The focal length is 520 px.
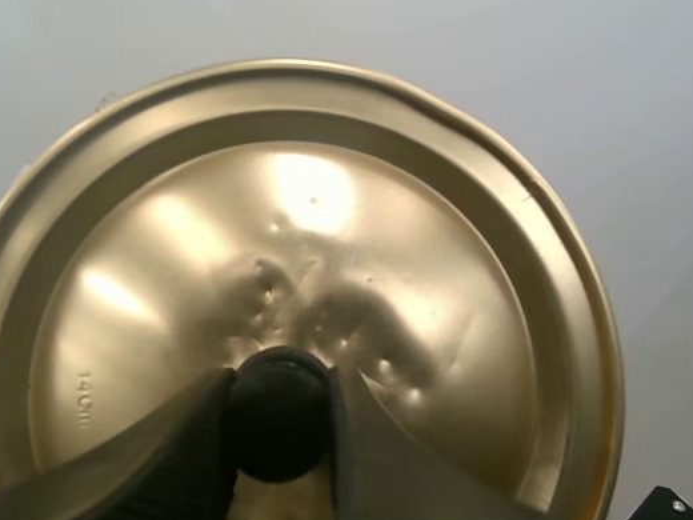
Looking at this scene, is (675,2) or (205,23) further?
(675,2)

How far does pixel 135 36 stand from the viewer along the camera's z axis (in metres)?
0.33

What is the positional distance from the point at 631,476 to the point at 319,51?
511mm

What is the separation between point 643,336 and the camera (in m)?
0.51

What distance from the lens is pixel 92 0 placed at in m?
0.32

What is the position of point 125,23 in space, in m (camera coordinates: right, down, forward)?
(-0.141, -0.151, 0.326)

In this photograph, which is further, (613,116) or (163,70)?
(613,116)

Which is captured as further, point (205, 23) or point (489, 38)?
point (489, 38)

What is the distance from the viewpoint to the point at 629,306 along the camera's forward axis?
497 mm

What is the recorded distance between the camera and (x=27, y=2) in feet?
1.02

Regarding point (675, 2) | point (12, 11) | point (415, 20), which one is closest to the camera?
point (12, 11)

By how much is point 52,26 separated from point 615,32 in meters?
0.43

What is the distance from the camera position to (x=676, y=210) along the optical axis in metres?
0.49

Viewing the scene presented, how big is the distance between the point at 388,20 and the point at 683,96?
294mm

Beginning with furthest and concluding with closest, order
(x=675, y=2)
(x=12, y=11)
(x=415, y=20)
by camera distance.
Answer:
(x=675, y=2), (x=415, y=20), (x=12, y=11)

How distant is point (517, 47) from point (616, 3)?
3.99 inches

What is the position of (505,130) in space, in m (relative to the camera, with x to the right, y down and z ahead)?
(0.129, -0.106, 0.423)

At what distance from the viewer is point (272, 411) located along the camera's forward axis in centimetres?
11.2

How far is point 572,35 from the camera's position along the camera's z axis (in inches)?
16.82

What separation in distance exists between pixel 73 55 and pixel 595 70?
1.321 ft

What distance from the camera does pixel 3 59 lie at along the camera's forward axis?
31.0 cm

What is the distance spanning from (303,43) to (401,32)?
0.08m

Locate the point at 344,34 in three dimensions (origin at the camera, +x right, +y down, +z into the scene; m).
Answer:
(-0.002, -0.161, 0.369)
